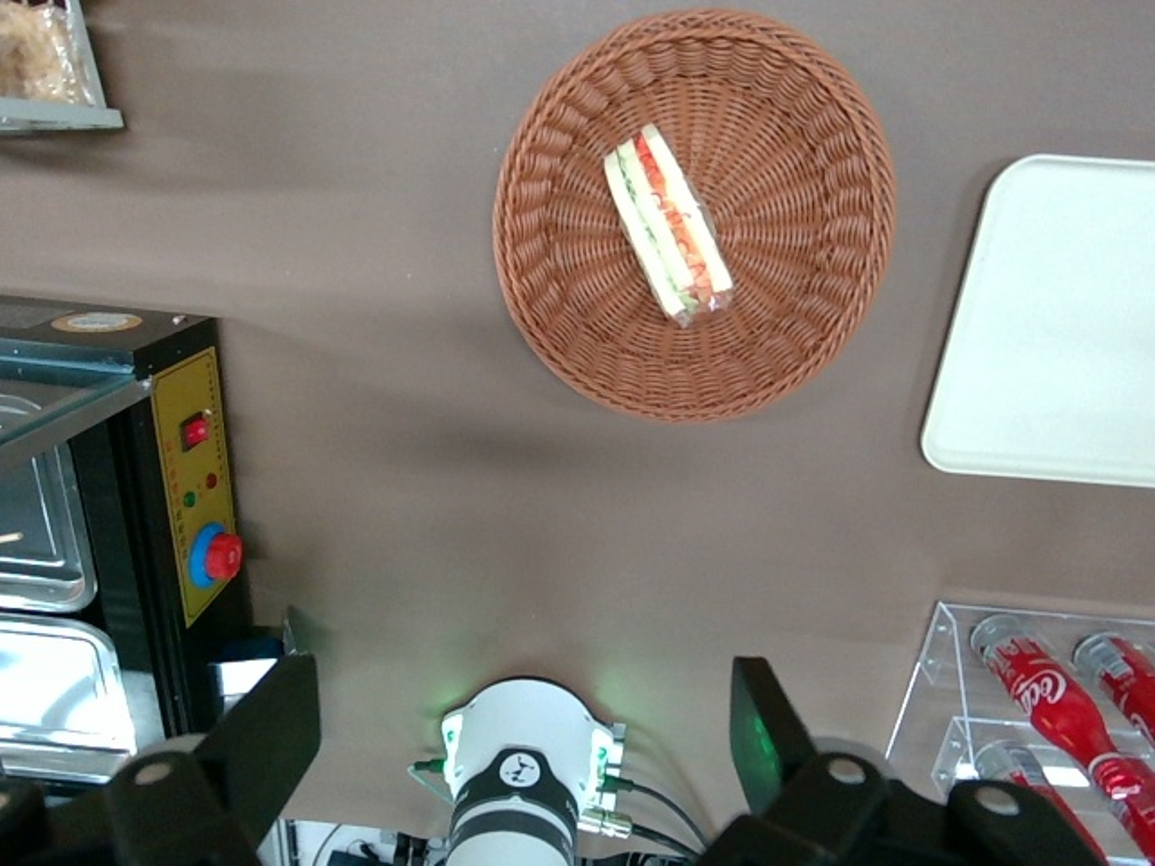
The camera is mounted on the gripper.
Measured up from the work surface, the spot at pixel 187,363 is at 59 millimetres.
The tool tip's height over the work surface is 462 millimetres.
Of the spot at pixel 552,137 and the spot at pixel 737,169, the spot at pixel 552,137 is higher.
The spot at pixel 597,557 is 0 millimetres above the work surface.
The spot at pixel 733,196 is 15 millimetres above the work surface.
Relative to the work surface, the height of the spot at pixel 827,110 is 42 millimetres.
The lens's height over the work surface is 592 millimetres.
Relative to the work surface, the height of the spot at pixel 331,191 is 0 millimetres.
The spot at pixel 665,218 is 89 millimetres above the work surface.
